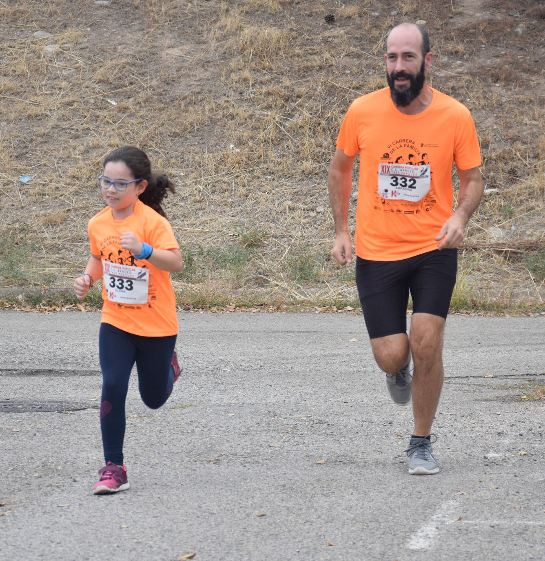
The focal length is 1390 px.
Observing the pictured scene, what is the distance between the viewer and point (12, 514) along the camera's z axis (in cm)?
686

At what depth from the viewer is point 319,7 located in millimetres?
39406

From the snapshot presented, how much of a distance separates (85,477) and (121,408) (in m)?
0.74

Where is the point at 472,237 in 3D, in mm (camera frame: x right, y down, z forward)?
(3786, -807, 26266)

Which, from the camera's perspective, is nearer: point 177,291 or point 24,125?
point 177,291

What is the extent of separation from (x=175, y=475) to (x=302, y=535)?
173 cm

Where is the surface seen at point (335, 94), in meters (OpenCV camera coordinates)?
(1.55, -4.54, 33.94)

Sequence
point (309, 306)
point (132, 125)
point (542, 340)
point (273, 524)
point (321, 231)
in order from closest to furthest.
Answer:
1. point (273, 524)
2. point (542, 340)
3. point (309, 306)
4. point (321, 231)
5. point (132, 125)

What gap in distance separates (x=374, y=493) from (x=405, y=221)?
61.4 inches

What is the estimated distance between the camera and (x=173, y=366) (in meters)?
8.20

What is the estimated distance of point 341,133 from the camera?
8.25m

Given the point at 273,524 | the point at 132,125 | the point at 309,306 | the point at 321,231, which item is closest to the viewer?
the point at 273,524

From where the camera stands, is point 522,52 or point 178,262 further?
point 522,52

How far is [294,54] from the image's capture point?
36.5m

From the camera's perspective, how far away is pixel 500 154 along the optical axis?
30.7 metres

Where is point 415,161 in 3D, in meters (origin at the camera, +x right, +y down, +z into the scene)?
(0.80, -0.66, 7.77)

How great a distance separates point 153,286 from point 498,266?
17.4 meters

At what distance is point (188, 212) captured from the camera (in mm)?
29328

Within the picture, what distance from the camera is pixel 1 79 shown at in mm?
36844

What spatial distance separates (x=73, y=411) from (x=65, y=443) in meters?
1.54

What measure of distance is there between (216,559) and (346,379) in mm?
6747

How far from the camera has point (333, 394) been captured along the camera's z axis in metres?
11.6

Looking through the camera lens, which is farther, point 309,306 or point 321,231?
point 321,231
